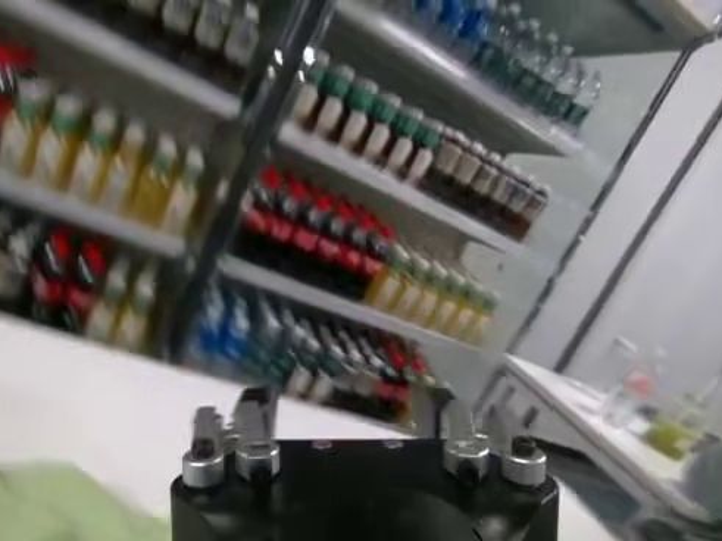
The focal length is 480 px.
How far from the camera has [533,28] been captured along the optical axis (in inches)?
53.03

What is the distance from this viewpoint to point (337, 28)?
4.205 feet

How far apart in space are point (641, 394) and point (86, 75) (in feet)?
5.364

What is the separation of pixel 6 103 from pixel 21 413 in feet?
2.921

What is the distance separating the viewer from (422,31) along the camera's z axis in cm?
127.0

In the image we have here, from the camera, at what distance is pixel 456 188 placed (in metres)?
1.436

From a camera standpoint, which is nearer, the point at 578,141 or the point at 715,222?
the point at 578,141

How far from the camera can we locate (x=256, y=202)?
1.200 meters

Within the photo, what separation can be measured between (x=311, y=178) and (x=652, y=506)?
3.838 feet

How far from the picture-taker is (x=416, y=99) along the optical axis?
1.575 meters

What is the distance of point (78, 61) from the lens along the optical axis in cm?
118.8

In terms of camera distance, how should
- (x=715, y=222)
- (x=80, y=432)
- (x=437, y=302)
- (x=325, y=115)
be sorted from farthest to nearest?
(x=715, y=222), (x=437, y=302), (x=325, y=115), (x=80, y=432)

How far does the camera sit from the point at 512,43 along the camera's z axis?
4.383 feet

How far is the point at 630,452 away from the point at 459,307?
0.591m

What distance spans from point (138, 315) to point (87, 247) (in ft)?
0.678

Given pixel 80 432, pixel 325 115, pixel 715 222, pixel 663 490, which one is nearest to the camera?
pixel 80 432

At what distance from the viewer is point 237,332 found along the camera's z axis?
1280 millimetres

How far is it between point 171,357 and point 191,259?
0.250 m

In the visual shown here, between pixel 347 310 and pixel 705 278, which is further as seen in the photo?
pixel 705 278

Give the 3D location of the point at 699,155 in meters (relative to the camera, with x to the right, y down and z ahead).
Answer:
(1.581, -0.541, 2.389)

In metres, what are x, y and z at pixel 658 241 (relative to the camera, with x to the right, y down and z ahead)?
(1.471, -0.142, 2.513)

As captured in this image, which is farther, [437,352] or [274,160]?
[437,352]

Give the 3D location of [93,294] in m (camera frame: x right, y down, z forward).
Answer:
(-0.657, 0.059, 1.129)
